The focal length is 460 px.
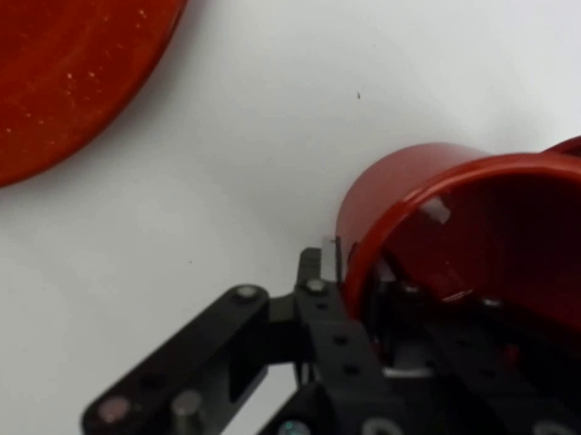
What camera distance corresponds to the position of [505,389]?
86 millimetres

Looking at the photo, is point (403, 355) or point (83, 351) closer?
point (403, 355)

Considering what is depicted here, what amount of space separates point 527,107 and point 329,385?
0.538 feet

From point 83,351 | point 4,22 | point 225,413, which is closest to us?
point 225,413

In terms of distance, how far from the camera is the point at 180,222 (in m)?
0.211

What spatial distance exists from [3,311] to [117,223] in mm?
81

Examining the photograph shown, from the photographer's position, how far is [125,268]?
21.7 cm

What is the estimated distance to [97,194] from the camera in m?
0.208

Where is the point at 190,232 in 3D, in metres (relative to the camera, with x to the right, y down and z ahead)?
(-0.047, 0.007, 0.212)

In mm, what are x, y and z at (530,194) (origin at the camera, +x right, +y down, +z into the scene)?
(95, -9, 189)

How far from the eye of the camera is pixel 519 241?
204 mm

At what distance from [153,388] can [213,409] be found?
0.017 metres

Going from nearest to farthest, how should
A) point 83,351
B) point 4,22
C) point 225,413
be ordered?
1. point 225,413
2. point 4,22
3. point 83,351

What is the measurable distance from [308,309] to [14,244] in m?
0.169

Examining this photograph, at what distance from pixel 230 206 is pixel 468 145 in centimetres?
10.7

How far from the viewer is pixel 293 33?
189 mm

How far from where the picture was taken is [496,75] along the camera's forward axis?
0.637ft

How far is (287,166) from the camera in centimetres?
20.4

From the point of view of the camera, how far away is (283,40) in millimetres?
190

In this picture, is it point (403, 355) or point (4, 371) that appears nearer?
point (403, 355)

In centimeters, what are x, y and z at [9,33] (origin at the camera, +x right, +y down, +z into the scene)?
(-12.0, -7.9, 18.6)

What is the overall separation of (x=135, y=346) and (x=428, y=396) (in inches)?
6.91

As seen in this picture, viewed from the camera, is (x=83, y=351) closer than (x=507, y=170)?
No
